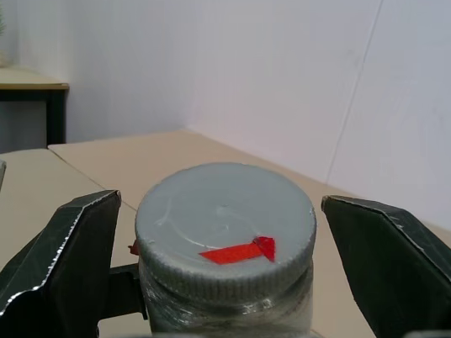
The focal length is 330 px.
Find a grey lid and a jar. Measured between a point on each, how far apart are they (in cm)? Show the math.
Grey lid: pixel (210, 206), depth ≈ 8.0 cm
Jar: pixel (249, 303), depth ≈ 6.7 cm
Difference in the image plane ≈ 2.0 cm
Depth difference = 8.0 - 6.7 = 1.3 cm
Total distance = √(difference in the image plane² + depth difference²) = √(2.0² + 1.3²) = 2.4 cm
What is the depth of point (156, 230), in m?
0.075
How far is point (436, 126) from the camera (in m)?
0.531
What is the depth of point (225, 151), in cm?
77.0
